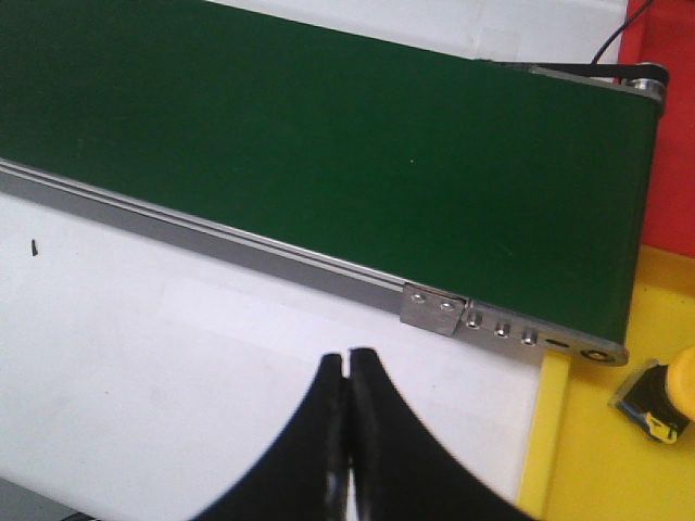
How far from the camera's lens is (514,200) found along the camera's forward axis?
293 millimetres

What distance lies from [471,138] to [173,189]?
0.17m

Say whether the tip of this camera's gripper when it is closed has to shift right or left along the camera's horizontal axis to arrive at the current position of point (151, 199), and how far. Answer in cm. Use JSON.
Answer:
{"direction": "left", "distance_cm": 11.2}

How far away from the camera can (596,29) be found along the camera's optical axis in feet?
1.37

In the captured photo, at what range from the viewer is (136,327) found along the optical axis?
35.0 cm

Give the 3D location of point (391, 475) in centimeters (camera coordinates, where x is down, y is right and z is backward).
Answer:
(2.9, 0.6, -6.9)

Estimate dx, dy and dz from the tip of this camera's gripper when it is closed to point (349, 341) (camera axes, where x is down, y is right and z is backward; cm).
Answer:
(2.7, 0.0, -22.2)

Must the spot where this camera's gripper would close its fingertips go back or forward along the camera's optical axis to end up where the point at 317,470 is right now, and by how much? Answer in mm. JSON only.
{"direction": "back", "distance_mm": 46}

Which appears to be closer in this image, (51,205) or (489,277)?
(489,277)

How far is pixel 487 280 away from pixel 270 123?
0.15 meters

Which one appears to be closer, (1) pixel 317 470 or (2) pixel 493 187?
(1) pixel 317 470

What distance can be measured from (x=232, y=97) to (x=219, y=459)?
21.7 cm

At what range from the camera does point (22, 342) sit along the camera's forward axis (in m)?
0.35

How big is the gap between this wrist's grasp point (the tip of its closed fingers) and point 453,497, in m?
0.05

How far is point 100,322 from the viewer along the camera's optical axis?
1.156 ft

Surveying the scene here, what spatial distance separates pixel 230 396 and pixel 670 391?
236 mm

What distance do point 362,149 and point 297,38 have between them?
92mm

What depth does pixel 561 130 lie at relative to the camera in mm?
307

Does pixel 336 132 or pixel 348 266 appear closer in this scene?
pixel 348 266

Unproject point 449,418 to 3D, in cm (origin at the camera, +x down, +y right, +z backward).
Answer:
(10.1, 6.2, -31.8)

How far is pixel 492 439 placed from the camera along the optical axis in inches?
12.30

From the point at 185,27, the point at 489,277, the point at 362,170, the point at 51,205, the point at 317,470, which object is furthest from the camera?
the point at 51,205

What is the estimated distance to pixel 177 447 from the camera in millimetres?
320

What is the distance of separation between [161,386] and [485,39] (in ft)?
1.14

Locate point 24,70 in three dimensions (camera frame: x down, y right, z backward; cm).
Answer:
(-11.5, -20.6, -34.8)

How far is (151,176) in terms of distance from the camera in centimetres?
31.1

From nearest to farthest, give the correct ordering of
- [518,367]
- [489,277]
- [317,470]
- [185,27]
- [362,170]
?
[317,470] → [489,277] → [362,170] → [518,367] → [185,27]
